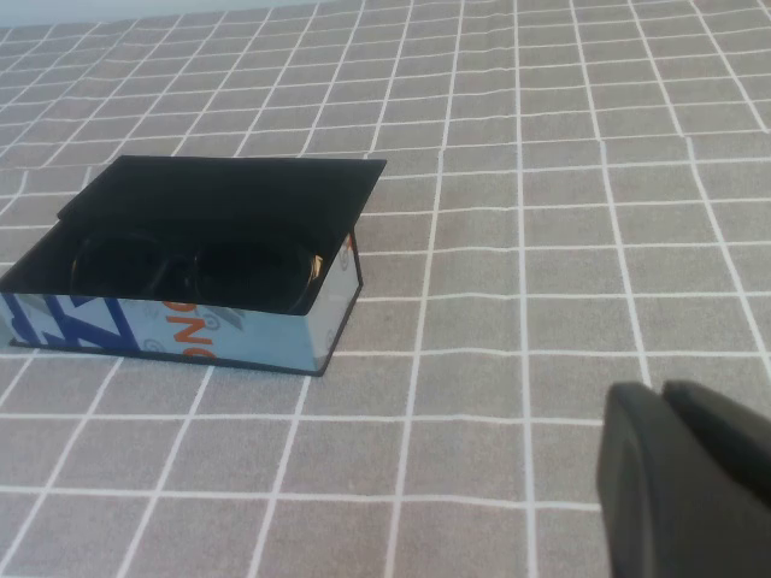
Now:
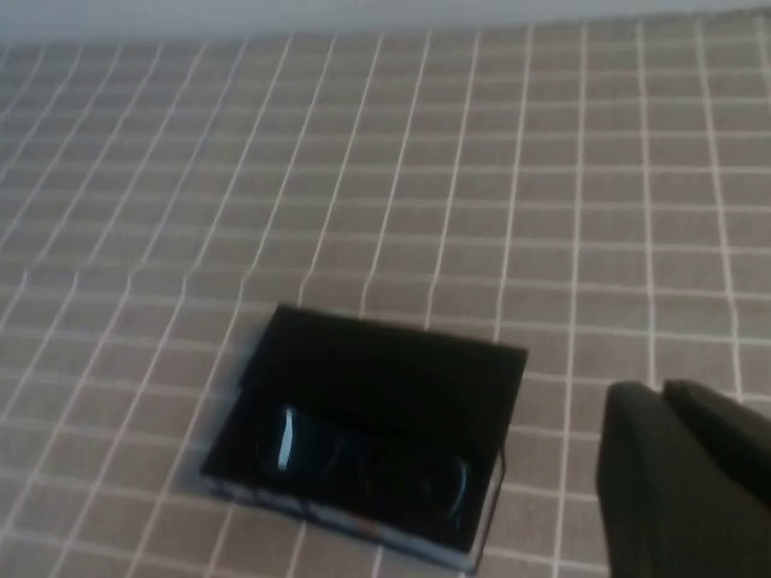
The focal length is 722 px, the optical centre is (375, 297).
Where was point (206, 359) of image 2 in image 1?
[36, 230]
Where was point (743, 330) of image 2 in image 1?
[612, 159]
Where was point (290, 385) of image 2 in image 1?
[117, 208]
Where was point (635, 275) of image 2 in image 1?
[504, 135]
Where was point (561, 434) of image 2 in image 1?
[425, 252]
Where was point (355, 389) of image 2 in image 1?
[190, 203]
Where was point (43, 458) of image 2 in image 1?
out of view
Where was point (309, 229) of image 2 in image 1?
[173, 131]
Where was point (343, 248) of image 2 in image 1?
[207, 141]
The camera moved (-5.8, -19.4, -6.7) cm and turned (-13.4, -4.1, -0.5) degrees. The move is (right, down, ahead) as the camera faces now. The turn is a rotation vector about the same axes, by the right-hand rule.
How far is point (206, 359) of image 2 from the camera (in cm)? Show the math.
Match in image 1: (36, 230)
Lens distortion: small
Without the rotation = (36, 230) rotated by (13.4, 4.1, 0.5) degrees = (83, 55)
Parallax in y = 55 - 359 = -304 px
Pixels from centre = 55 - 297 = -242 px
Depth = (focal length × move down - pixels from centre × move ahead) / parallax = (722 × (-19.4) - (-242) × (-6.7)) / (-304) = (-14006.8 - 1621.4) / (-304) = -15628.2 / (-304) = 51.4 cm
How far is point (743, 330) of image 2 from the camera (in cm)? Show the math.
Match in image 1: (612, 159)
Lens distortion: small
Without the rotation = (612, 159) rotated by (13.4, 4.1, 0.5) degrees = (694, -32)
Parallax in y = -32 - 330 = -362 px
Pixels from centre = -32 - 297 = -329 px
Depth = (focal length × move down - pixels from centre × move ahead) / parallax = (722 × (-19.4) - (-329) × (-6.7)) / (-362) = (-14006.8 - 2204.3) / (-362) = -16211.1 / (-362) = 44.8 cm
